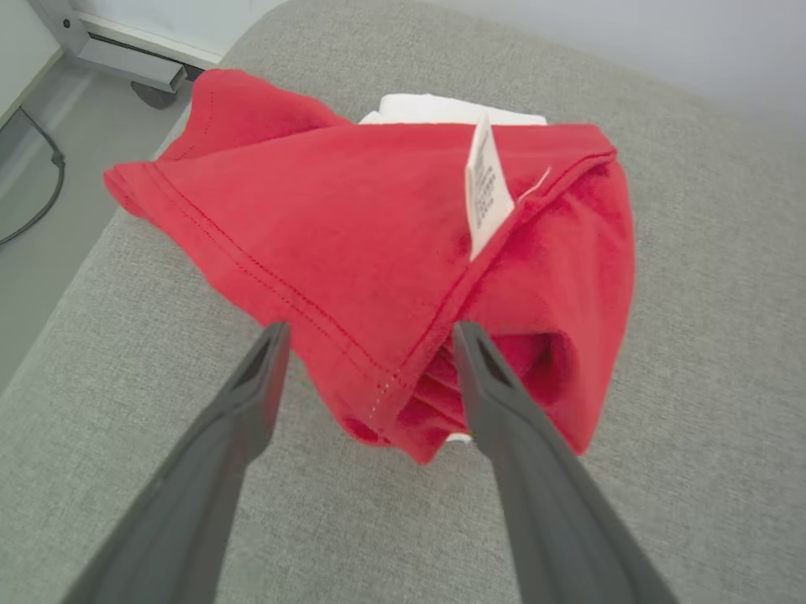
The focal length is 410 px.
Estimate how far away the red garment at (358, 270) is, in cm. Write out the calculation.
Actual size: about 17.1 cm
Edges: (178, 243), (627, 312)
Apparent size = sqrt((627 - 178)^2 + (312 - 243)^2) = 454 px
Depth = focal length * actual size / apparent size = 410 * 17.1 / 454 = 15.4 cm
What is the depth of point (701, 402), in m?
0.17
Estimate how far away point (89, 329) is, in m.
0.20
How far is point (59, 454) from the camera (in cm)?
18.0
